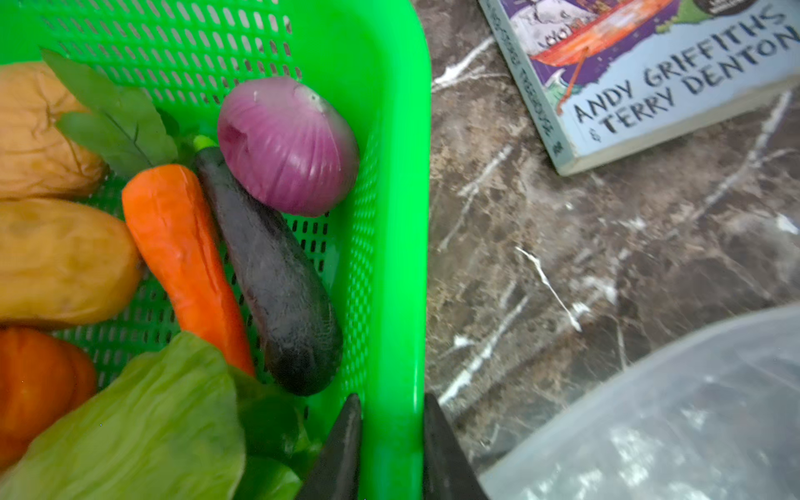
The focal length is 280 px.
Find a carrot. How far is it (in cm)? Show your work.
Pixel: (168, 212)
Opposite edges: (149, 168), (221, 351)
Apparent span = √((221 − 149)² + (351 − 168)²) = 197 px
Actual span ≈ 9.5 cm
Distance = focal length × actual span ÷ apparent span = 280 × 9.5 ÷ 197 = 13.5 cm
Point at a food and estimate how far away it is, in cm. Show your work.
Pixel: (287, 141)
Opposite edges: (245, 187), (328, 103)
Apparent span = √((328 − 245)² + (187 − 103)²) = 118 px
Actual span ≈ 5.7 cm
Distance = focal length × actual span ÷ apparent span = 280 × 5.7 ÷ 118 = 13.5 cm
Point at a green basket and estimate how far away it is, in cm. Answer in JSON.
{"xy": [184, 49], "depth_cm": 14.9}
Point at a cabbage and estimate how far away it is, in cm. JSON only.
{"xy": [154, 440], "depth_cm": 9.3}
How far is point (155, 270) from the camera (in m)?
0.144
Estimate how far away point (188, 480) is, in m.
0.084
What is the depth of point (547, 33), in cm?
17.7
